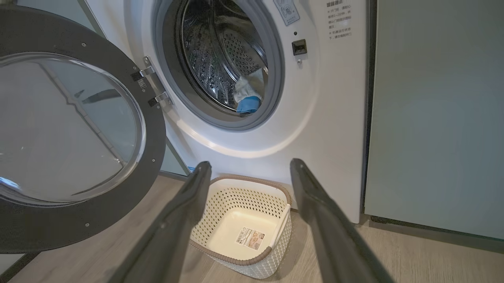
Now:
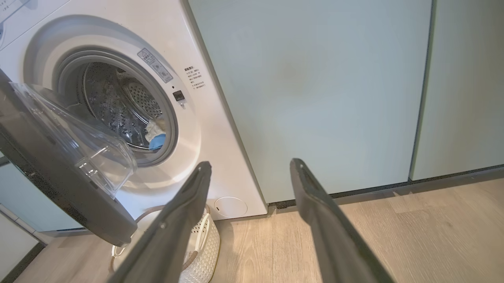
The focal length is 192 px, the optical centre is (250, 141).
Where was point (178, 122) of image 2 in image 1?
[284, 84]
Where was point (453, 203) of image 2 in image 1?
out of view
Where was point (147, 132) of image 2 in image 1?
[235, 90]
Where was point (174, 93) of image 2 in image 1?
[293, 43]
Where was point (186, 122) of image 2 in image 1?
[295, 88]
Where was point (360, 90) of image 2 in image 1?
out of view
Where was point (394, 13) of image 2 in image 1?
out of view
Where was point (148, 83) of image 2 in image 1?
[262, 24]
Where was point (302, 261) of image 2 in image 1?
out of view
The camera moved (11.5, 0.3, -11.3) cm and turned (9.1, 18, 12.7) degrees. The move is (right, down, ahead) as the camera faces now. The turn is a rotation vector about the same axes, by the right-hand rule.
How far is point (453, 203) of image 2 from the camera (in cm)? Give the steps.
Same point in image 1: out of view, so can't triangulate
Depth by eye ~ 51.8 cm
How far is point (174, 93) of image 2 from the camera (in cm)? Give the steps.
Same point in image 1: (293, 43)
Lens distortion: small
With the camera's turn undone = (293, 43) rotated by (-9.1, -18, -12.7) degrees = (214, 79)
Shift in x = 214 - 174 = 40 px
Pixels from centre = 214 - 250 = -36 px
Depth = (focal length * move right - pixels from centre * move ahead) / shift = (192 * 11.5 - (-36) * (-11.3)) / 40 = (2208 - 406.8) / 40 = 1801.2 / 40 = 45.0 cm
